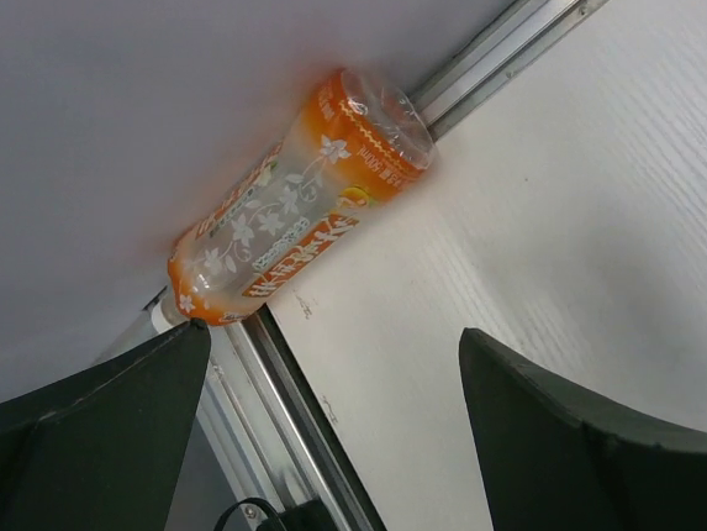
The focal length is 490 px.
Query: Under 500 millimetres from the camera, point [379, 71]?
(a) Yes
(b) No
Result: a
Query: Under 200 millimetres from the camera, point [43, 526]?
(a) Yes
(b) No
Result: a
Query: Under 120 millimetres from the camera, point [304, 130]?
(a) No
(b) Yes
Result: a
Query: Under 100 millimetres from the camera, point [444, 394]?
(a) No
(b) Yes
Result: a
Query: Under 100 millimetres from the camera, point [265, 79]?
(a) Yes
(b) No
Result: b
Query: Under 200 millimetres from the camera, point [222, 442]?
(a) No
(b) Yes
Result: a
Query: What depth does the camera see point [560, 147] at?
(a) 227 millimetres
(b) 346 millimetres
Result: a
